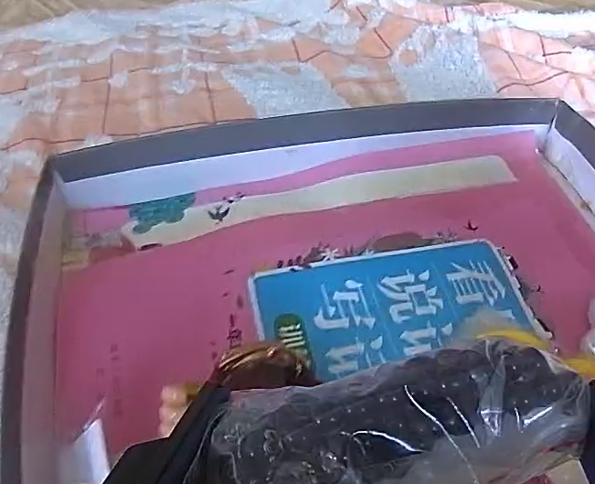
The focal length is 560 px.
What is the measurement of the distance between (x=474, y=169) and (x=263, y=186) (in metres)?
0.124

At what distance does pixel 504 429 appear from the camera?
89 mm

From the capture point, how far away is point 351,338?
236 millimetres

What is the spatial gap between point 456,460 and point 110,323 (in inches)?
7.65

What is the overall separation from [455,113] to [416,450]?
0.852 ft

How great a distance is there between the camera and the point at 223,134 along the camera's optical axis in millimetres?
294

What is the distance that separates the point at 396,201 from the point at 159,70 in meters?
0.225

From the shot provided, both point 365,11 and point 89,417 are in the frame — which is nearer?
point 89,417

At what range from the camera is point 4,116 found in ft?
1.251

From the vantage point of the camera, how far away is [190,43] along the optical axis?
1.463 ft

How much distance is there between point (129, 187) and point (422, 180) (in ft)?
0.534

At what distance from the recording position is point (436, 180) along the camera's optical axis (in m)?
0.312

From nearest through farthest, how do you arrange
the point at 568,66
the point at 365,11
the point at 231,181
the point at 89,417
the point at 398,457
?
1. the point at 398,457
2. the point at 89,417
3. the point at 231,181
4. the point at 568,66
5. the point at 365,11

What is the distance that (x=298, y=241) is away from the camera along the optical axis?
0.277 metres

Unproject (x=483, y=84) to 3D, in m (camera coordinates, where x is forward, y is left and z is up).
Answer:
(0.374, -0.129, 0.113)

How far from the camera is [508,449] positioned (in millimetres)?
88

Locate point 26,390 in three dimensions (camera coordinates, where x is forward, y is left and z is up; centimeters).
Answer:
(19.8, 10.8, -5.6)

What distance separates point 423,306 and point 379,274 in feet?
0.087

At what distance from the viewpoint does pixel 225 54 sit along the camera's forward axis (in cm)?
43.3

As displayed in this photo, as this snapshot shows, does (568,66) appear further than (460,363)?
Yes

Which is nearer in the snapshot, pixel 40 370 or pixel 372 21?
pixel 40 370

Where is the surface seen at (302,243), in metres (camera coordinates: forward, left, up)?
(0.276, -0.003, -0.001)

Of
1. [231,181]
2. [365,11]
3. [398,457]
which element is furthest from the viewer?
[365,11]
